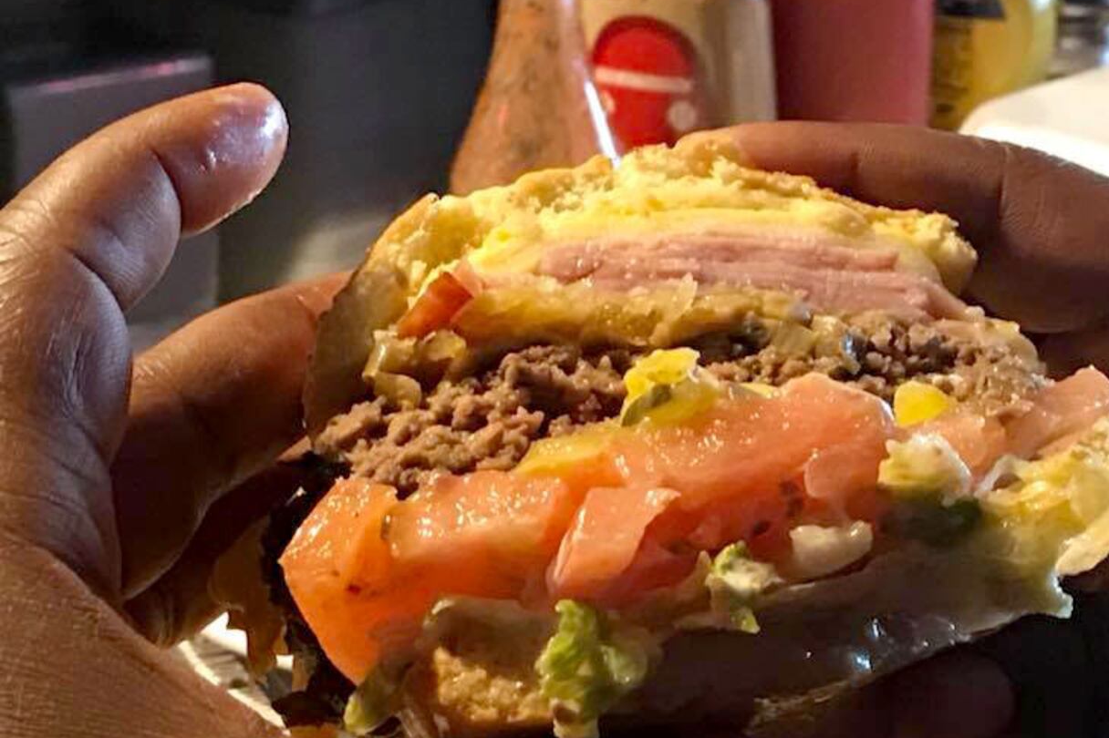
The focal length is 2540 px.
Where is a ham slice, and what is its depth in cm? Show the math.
Pixel: (761, 270)
Opposite edges: (544, 250), (968, 308)
Apparent span = sqrt((968 - 544)^2 + (308 - 250)^2) = 428 px
Actual span: about 6.6 cm
Distance = focal length * actual span / apparent span = 2540 * 6.6 / 428 = 39.2 cm
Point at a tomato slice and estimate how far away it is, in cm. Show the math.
Pixel: (418, 556)
Opposite edges: (295, 599), (573, 503)
Apparent span = sqrt((573 - 295)^2 + (599 - 503)^2) = 294 px
Actual span: about 3.9 cm
Distance = focal length * actual span / apparent span = 2540 * 3.9 / 294 = 33.7 cm
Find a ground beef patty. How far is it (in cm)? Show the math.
Pixel: (595, 391)
Opposite edges: (314, 444), (1009, 344)
Apparent span = sqrt((1009 - 314)^2 + (444 - 344)^2) = 702 px
Actual span: about 10.1 cm
Distance = focal length * actual span / apparent span = 2540 * 10.1 / 702 = 36.5 cm
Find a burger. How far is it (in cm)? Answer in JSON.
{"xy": [673, 462], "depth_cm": 33.4}
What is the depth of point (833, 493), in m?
0.332
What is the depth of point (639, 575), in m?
0.327
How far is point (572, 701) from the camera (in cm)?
31.7
